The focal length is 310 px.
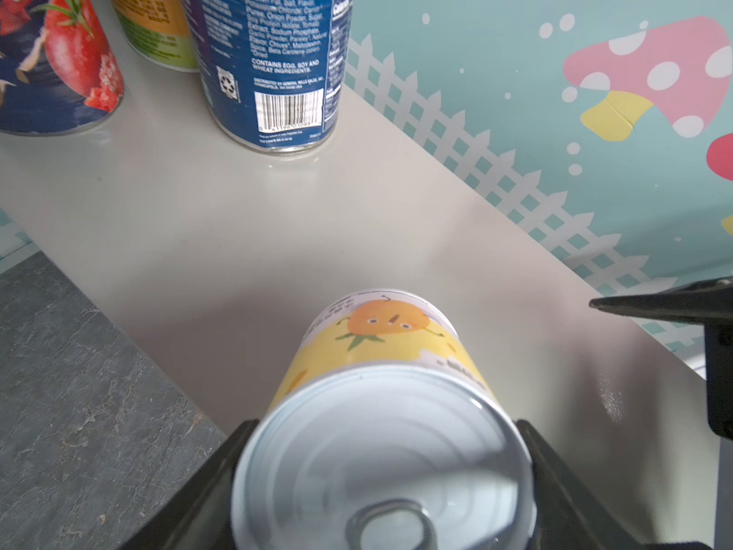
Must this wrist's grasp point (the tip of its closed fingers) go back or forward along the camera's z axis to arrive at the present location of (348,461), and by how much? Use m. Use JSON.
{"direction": "back", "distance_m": 0.024}

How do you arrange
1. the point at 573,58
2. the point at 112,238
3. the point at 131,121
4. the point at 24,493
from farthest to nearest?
1. the point at 573,58
2. the point at 24,493
3. the point at 131,121
4. the point at 112,238

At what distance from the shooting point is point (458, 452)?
0.070m

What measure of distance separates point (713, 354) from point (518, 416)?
0.100 metres

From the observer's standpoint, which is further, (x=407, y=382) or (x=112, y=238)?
(x=112, y=238)

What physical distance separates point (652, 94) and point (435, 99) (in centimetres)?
34.3

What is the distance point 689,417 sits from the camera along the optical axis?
0.618ft

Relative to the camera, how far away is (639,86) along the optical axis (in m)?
0.396

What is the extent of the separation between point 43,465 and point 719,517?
2.062ft

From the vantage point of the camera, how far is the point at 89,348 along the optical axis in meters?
0.447

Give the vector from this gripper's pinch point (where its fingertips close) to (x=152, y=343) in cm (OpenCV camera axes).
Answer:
(-10.2, -1.9, 5.2)

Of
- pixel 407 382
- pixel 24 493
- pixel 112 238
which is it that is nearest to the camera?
pixel 407 382

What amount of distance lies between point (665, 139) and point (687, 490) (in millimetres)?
458

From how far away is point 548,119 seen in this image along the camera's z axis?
494 mm

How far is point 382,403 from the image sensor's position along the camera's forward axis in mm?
69

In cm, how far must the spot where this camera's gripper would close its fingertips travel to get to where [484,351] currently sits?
10.6

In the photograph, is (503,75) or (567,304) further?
(503,75)

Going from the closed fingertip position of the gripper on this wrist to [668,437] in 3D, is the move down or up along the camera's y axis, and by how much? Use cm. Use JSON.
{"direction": "down", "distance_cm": 4.5}

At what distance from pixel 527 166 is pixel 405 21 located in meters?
0.336

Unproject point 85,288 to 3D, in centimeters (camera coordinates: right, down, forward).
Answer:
(-12.9, 0.6, 15.0)

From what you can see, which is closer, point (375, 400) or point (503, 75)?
point (375, 400)

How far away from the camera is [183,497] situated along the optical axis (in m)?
0.070

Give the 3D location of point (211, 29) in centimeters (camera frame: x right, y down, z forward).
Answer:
(-7.0, -10.5, 14.1)

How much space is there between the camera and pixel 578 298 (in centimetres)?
20.8

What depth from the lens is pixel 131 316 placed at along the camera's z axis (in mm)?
150

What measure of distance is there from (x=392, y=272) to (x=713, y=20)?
1.605ft

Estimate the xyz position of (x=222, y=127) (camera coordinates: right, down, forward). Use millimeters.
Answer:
(-89, -86, 195)
